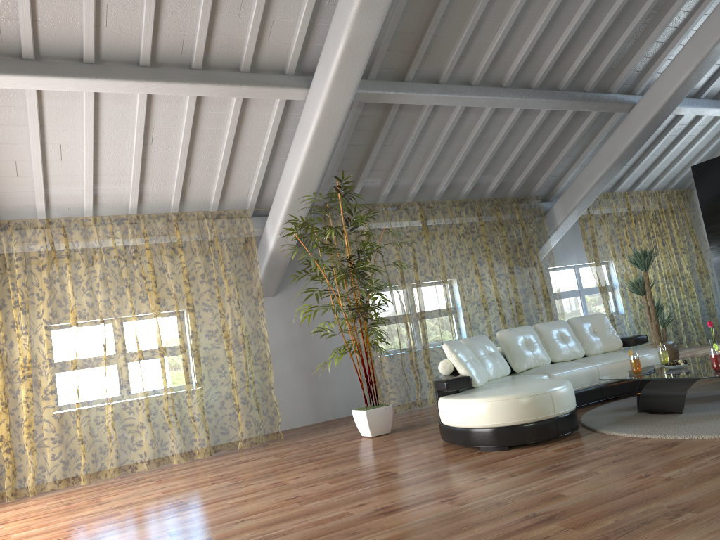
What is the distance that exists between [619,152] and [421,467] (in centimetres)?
552

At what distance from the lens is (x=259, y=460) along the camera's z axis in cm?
558

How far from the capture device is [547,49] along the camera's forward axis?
6757 mm

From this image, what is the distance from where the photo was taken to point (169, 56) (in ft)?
17.2

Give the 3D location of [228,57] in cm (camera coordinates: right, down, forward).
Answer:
(-115, -186, 545)

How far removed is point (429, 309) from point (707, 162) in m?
5.70

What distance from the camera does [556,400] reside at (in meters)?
4.34

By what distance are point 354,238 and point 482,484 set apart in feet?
31.1

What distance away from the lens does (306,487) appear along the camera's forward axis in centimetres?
415

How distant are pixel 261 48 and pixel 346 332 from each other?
2714mm

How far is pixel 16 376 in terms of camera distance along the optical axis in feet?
42.4

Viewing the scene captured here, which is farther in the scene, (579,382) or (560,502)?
(579,382)

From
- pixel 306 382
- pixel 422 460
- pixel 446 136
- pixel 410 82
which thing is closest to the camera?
pixel 422 460

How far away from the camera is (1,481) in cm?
1256

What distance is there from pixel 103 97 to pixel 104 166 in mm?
832

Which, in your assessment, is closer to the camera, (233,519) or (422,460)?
(233,519)

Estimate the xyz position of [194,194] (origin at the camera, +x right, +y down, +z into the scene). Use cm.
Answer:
(-178, -81, 670)

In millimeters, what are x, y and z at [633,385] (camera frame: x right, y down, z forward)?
(2535, 1071, 5772)

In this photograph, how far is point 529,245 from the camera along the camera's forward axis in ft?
58.4

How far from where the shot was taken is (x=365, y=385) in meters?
11.5

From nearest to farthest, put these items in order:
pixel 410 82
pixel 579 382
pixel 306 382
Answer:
pixel 579 382 < pixel 410 82 < pixel 306 382

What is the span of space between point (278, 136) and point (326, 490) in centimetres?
377

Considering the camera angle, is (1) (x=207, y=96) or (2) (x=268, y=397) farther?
(2) (x=268, y=397)
